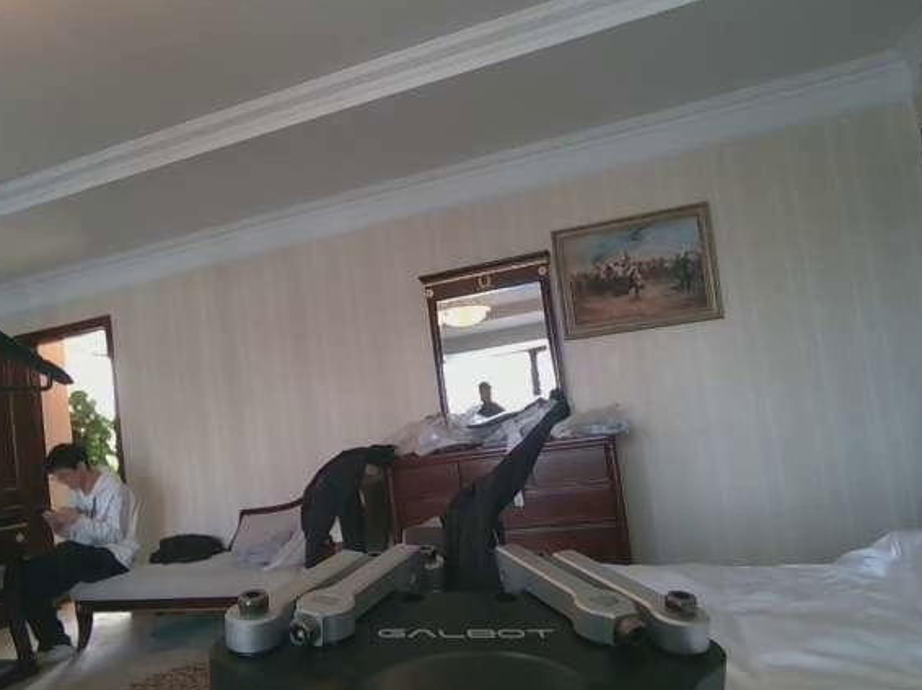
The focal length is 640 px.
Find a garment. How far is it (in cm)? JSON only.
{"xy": [106, 524], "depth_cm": 374.5}
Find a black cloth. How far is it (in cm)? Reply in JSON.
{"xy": [180, 549], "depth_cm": 403.5}
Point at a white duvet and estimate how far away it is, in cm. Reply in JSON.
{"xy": [831, 645], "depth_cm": 95.1}
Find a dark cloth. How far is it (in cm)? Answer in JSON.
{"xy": [70, 563], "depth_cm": 354.9}
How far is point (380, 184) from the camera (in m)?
3.866
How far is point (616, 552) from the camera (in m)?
2.968
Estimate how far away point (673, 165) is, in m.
3.387
